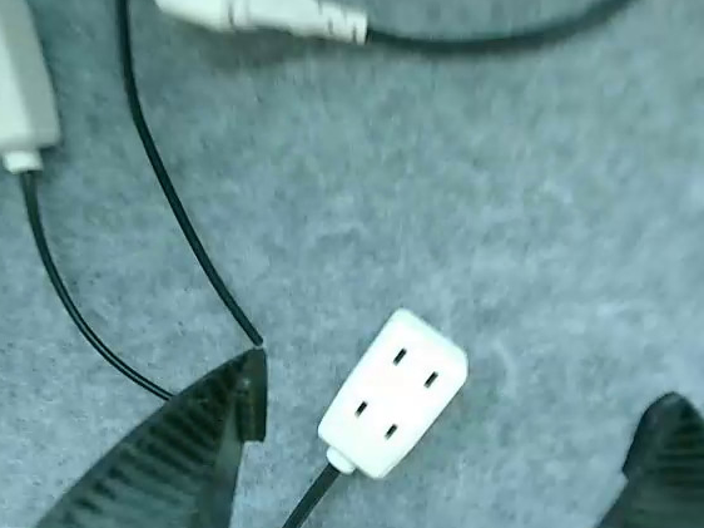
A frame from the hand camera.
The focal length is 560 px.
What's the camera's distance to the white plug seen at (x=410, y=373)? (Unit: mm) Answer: Approximately 177 millimeters.
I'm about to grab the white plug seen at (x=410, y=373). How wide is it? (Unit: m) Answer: My estimate is 0.029 meters.
